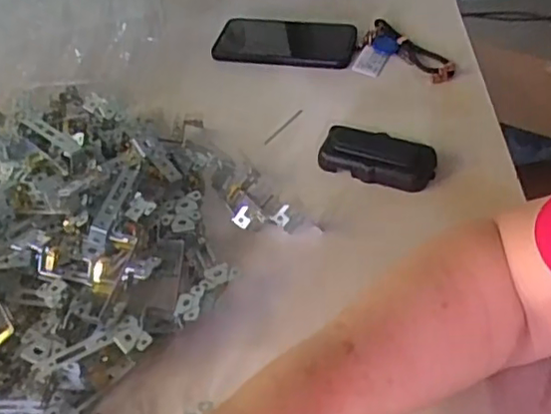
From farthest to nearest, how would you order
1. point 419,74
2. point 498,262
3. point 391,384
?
1. point 419,74
2. point 498,262
3. point 391,384

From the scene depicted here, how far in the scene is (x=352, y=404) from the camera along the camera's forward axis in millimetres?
319

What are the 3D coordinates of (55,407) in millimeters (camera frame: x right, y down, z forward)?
(-146, 133, 430)

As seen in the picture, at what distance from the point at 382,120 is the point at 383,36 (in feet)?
0.50

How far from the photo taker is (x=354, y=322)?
0.34m

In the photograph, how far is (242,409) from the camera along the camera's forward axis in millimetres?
288

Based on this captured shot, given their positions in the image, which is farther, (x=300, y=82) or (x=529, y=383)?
(x=300, y=82)

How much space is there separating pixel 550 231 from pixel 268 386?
186 millimetres

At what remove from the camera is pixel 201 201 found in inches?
22.56

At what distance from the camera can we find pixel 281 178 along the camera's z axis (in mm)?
581

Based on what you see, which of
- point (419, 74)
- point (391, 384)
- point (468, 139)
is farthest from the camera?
point (419, 74)

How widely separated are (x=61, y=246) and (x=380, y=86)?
0.37 meters

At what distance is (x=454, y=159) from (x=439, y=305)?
0.25 metres

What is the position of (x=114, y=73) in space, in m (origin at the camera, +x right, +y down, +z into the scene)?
(-0.188, -0.157, 0.719)

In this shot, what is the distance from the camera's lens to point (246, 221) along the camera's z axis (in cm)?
52.4

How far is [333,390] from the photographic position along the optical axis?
12.17 inches

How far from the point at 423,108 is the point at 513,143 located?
482mm

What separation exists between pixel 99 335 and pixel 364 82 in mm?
387

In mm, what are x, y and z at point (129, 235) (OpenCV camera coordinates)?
(-116, 22, 500)

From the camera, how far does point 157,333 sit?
1.577 feet

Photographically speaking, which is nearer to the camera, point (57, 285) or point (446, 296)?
point (446, 296)

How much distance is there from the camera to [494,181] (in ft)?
1.79

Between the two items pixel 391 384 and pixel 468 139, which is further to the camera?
pixel 468 139
